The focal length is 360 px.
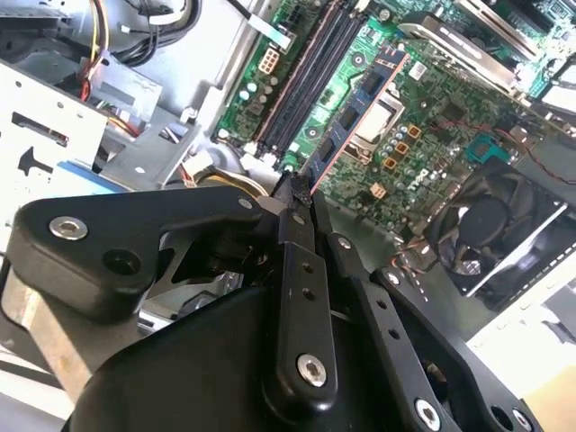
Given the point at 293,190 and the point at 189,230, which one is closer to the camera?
the point at 189,230

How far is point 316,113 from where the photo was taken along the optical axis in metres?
0.333

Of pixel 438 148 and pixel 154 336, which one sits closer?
pixel 154 336

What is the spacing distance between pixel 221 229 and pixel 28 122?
0.512ft

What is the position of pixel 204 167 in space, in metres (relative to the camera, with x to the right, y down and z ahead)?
(-0.083, -0.048, 0.358)

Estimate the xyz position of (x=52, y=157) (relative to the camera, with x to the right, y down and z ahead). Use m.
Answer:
(-0.131, -0.033, 0.198)

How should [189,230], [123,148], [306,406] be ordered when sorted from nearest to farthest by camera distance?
[306,406], [189,230], [123,148]

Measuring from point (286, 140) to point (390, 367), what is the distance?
288 millimetres

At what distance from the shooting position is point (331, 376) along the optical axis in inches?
2.51

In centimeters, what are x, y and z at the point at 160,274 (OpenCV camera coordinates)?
(-3.2, 1.5, 9.1)

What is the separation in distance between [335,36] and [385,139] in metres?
0.107

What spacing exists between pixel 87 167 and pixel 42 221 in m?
0.152

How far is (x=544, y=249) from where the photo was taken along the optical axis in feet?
0.790

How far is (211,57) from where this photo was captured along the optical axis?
32.2 cm

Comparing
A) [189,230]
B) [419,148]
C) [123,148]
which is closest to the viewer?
[189,230]

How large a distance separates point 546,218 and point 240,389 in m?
0.248

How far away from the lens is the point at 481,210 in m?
0.289

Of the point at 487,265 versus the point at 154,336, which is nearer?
the point at 154,336

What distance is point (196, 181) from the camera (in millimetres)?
347

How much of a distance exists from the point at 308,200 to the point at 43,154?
0.510ft

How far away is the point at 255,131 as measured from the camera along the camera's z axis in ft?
1.112

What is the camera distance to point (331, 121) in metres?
0.336

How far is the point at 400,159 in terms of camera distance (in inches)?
14.05
